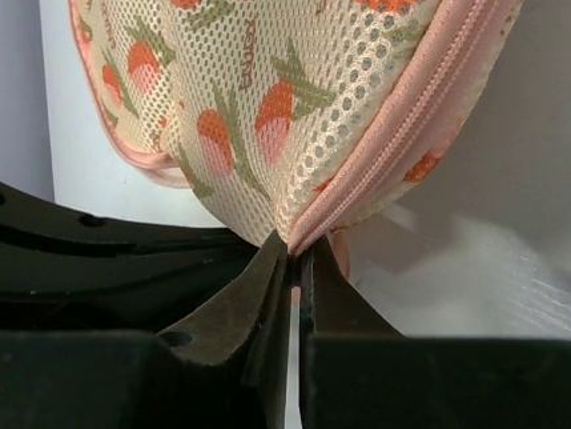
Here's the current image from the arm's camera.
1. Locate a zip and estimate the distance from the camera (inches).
column 441, row 88, 4.0 inches
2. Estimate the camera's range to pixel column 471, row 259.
6.4 inches
